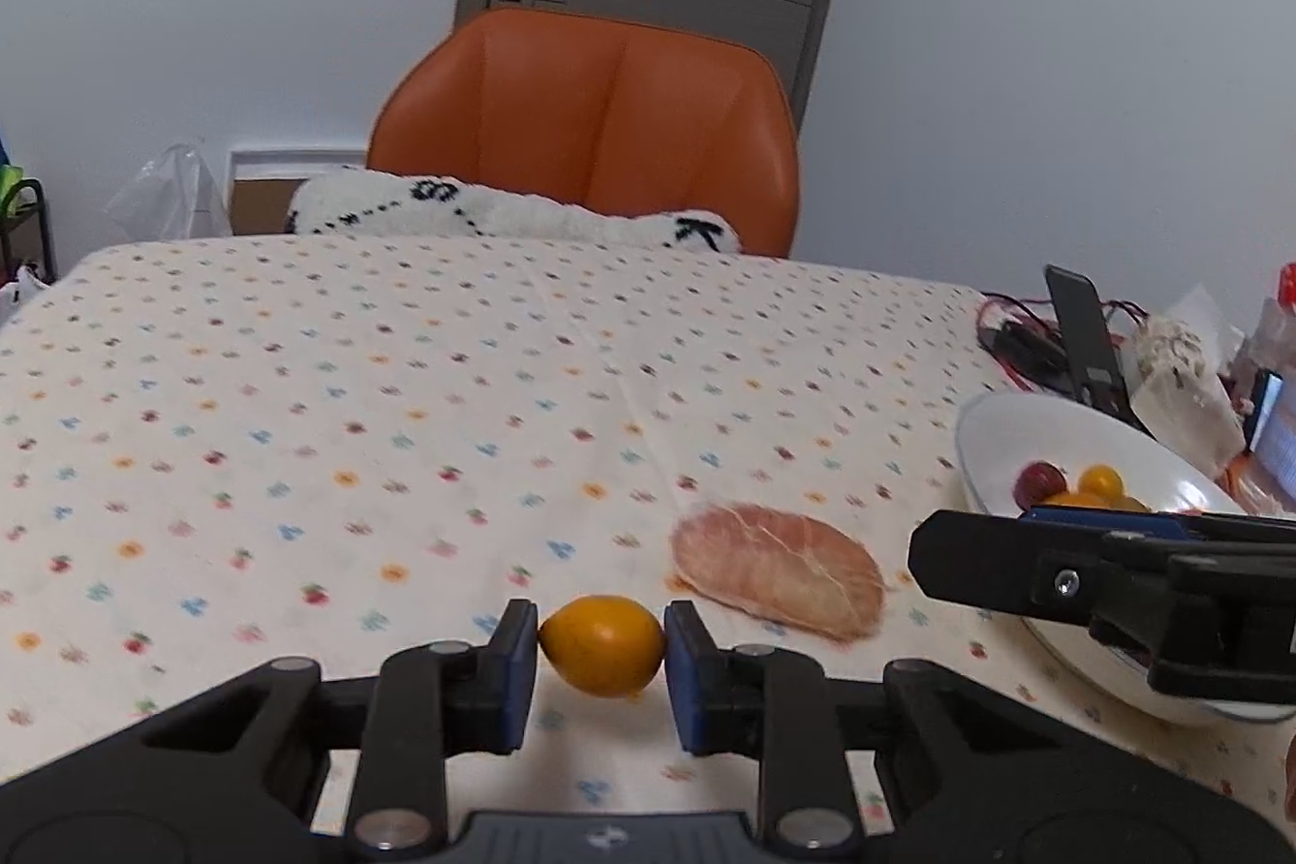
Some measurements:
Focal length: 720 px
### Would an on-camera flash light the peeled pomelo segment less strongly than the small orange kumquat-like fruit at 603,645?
yes

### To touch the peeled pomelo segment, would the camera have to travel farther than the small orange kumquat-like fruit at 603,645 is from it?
yes

